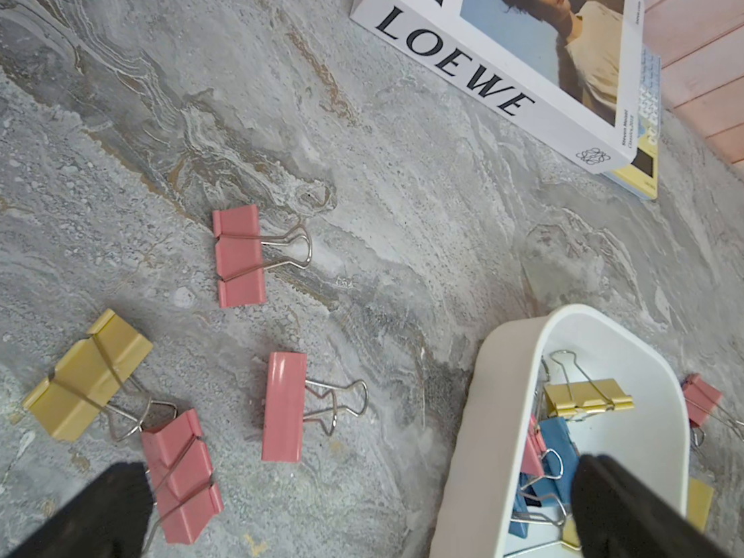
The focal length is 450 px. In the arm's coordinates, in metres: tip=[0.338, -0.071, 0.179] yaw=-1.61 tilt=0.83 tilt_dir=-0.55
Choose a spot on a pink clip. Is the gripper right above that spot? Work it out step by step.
Pink clip: pixel (177, 453)
Where the gripper would land: (210, 389)
Offset right in the picture ≈ -0.016 m
Offset up in the picture ≈ -0.025 m
Picture right, in the arm's axes = (cos(yaw), sin(yaw)) = (cos(-1.61), sin(-1.61)) = (-0.039, -0.999)
Picture up, in the arm's axes = (-sin(yaw), cos(yaw)) = (0.999, -0.039)
Move = offset right · picture right + offset up · picture up = -0.016 · (-0.039, -0.999) + (-0.025) · (0.999, -0.039) = (-0.024, 0.017) m
Target = tip + move = (0.338, -0.071) + (-0.024, 0.017) = (0.314, -0.054) m
Length of the move = √((-0.024)² + 0.017²) = 0.029 m
Lined up (within 0.02 m)? 0.029 ≥ 0.02, so no
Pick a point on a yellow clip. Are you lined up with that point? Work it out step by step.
Yellow clip: pixel (65, 414)
Where the gripper would land: (210, 389)
Offset right in the picture ≈ -0.063 m
Offset up in the picture ≈ -0.004 m
Picture right, in the arm's axes = (cos(yaw), sin(yaw)) = (cos(-1.61), sin(-1.61)) = (-0.039, -0.999)
Picture up, in the arm's axes = (-sin(yaw), cos(yaw)) = (0.999, -0.039)
Move = offset right · picture right + offset up · picture up = -0.063 · (-0.039, -0.999) + (-0.004) · (0.999, -0.039) = (-0.002, 0.063) m
Target = tip + move = (0.338, -0.071) + (-0.002, 0.063) = (0.336, -0.008) m
Length of the move = √((-0.002)² + 0.063²) = 0.063 m
Lined up (within 0.02 m)? 0.063 ≥ 0.02, so no
